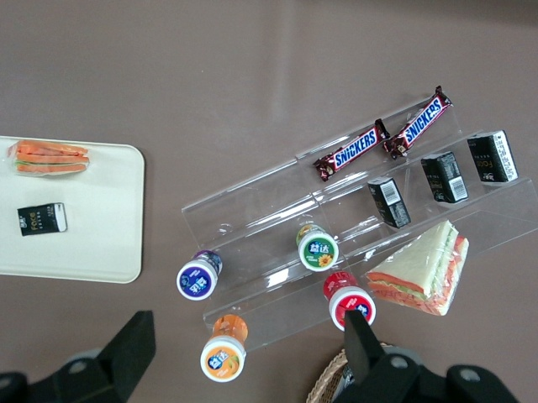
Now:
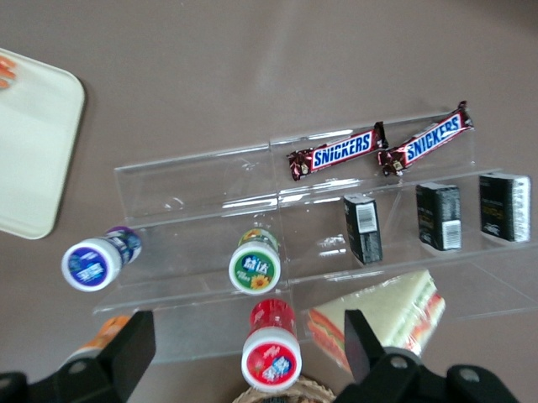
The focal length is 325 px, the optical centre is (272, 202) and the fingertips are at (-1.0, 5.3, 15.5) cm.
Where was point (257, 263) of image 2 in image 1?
[319, 246]
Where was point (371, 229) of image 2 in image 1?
[396, 200]
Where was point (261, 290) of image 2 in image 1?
[327, 266]
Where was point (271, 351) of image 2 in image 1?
[351, 302]
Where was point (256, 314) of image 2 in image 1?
[329, 285]
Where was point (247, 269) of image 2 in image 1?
[313, 253]
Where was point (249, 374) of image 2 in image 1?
[339, 325]
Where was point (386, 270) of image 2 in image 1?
[416, 228]
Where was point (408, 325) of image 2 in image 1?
[444, 259]
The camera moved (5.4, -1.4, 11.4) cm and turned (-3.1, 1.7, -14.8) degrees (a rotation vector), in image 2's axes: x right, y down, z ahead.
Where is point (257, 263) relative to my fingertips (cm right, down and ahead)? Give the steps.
Same point in image 1: (319, 246)
Lens distortion: small
Corrected for the turn = (319, 246) rotated by (3.1, -1.7, 14.8) degrees = (299, 237)
Parallax in x = 299 - 257 = 42 px
Pixels from centre = 299 - 272 = 27 px
Depth = (focal length * move right - pixels from centre * move ahead) / parallax = (325 * 5.4 - 27 * 11.4) / 42 = (1755 - 307.8) / 42 = 1447.2 / 42 = 34.5 cm
Right of the camera = (x - centre x) * depth / focal length = (257 - 272) * 34.5 / 325 = -1.6 cm
Down from the camera = (y - centre y) * depth / focal length = (263 - 202) * 34.5 / 325 = 6.5 cm
Offset = (right, down, depth) - fingertips = (-1.6, 6.5, 34.5) - (-1.0, 5.3, 15.5) = (-0.6, 1.2, 19.0) cm
Between the fingers? no
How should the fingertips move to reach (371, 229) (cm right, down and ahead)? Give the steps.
Same point in image 1: (396, 200)
Lens distortion: small
Corrected for the turn = (396, 200) rotated by (3.1, -1.7, 14.8) degrees = (384, 213)
Parallax in y = 213 - 229 = -16 px
Pixels from centre = 213 - 202 = 11 px
Depth = (focal length * move down - pixels from centre * move ahead) / parallax = (325 * (-1.4) - 11 * 11.4) / (-16) = (-455 - 125.4) / (-16) = -580.4 / (-16) = 36.3 cm
Right of the camera = (x - centre x) * depth / focal length = (371 - 272) * 36.3 / 325 = 11.1 cm
Down from the camera = (y - centre y) * depth / focal length = (229 - 202) * 36.3 / 325 = 3.0 cm
Offset = (right, down, depth) - fingertips = (11.1, 3.0, 36.3) - (-1.0, 5.3, 15.5) = (12.1, -2.3, 20.8) cm
Between the fingers? no
